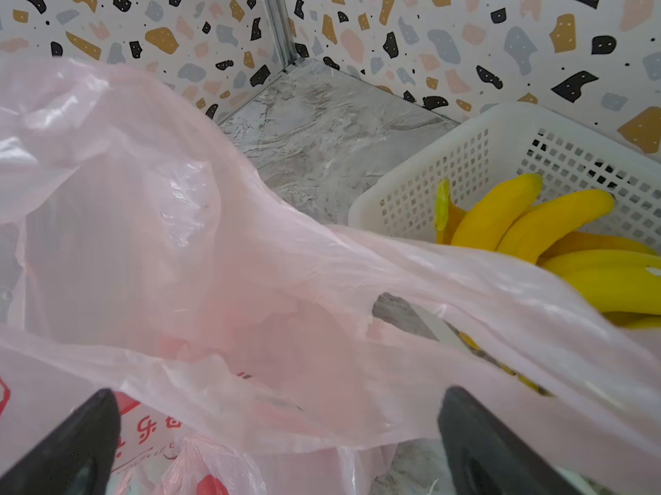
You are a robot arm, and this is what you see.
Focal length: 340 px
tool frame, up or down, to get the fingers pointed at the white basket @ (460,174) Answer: Down
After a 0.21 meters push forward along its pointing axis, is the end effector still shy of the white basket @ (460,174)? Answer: Yes
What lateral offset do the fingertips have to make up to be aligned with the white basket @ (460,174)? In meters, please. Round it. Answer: Right 0.22 meters
